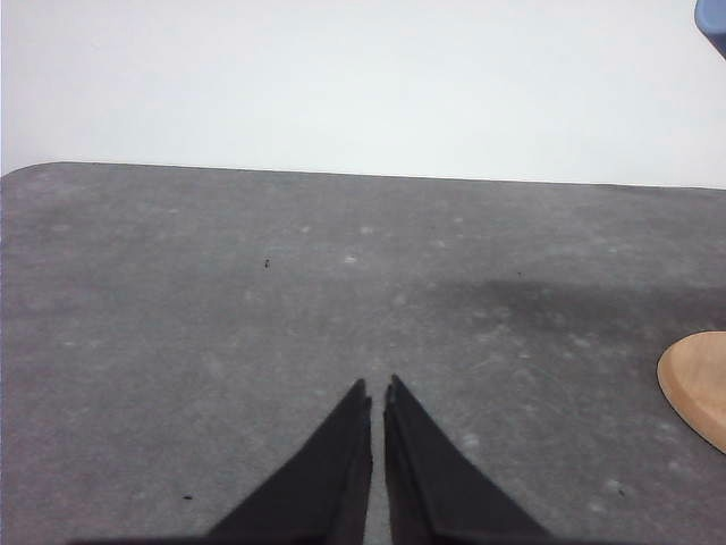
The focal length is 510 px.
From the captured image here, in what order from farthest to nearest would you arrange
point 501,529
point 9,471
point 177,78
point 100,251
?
point 177,78, point 100,251, point 9,471, point 501,529

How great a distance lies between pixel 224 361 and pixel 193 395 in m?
0.035

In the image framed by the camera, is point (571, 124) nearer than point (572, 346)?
No

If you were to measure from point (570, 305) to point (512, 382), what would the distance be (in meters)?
0.129

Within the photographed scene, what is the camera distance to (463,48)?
2.178 feet

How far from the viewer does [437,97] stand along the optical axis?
0.691m

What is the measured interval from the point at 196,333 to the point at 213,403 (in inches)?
3.08

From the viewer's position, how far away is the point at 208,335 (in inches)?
14.64

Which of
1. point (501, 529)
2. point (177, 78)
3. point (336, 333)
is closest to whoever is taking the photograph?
point (501, 529)

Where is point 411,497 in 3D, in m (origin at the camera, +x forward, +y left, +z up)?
(0.083, -0.005, -0.036)

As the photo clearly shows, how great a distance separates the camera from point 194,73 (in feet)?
2.188

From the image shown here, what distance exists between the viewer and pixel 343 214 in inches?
23.61

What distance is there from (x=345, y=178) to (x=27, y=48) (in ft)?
1.404

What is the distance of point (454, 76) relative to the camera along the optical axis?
680 mm

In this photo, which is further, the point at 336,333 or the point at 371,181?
the point at 371,181

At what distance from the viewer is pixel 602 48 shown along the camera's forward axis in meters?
0.669

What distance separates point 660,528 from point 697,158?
0.655m

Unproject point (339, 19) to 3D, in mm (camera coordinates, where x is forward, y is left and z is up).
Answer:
(644, 47, 313)

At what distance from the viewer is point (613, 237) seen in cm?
58.3

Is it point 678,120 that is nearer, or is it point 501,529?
point 501,529

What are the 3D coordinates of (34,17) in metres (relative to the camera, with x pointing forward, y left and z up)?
(0.629, 0.421, 0.312)

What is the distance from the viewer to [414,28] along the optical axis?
0.652m

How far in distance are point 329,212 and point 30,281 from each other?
29.7 cm
